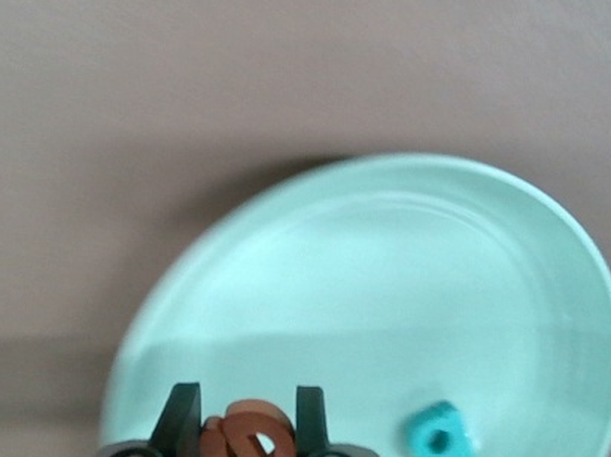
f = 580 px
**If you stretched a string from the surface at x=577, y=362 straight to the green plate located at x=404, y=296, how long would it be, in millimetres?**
roughly 80 millimetres

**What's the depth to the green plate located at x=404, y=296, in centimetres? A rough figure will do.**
Maybe 23 centimetres.

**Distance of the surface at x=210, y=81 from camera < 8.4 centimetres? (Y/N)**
N.

